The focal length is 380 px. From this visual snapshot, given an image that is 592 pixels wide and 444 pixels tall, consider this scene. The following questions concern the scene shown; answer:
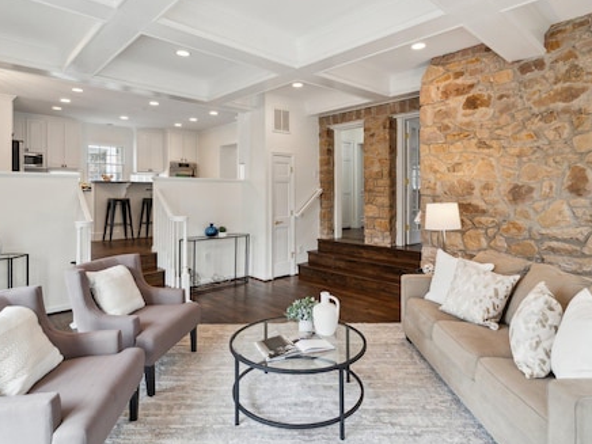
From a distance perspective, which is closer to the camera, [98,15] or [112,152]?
[98,15]

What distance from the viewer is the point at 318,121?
6488mm

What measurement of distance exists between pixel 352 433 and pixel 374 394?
17.9 inches

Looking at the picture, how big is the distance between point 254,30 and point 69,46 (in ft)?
6.32

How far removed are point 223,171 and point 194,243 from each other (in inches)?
129

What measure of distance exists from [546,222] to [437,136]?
1.41 metres

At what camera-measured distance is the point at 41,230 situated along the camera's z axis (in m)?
4.18

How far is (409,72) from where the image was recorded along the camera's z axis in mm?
4855

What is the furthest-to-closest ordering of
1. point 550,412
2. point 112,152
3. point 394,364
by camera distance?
point 112,152 → point 394,364 → point 550,412

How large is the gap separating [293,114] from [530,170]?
3.57 metres

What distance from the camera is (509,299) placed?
2.74m

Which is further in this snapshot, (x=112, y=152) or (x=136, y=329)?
(x=112, y=152)

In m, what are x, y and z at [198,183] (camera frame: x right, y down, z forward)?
(-1.48, -0.59, 5.66)

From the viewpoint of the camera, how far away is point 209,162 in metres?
8.62

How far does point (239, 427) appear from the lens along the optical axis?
86.8 inches

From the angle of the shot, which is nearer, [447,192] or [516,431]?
[516,431]

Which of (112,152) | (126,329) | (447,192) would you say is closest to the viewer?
(126,329)

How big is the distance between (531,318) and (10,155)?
685 centimetres

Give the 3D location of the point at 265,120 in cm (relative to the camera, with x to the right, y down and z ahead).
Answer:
(-47, -156, 569)

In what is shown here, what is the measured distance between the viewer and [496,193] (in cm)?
393

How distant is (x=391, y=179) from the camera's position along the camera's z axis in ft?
18.9

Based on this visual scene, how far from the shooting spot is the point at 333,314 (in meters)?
2.45

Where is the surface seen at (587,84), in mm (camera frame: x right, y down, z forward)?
(2554, -1211, 3311)
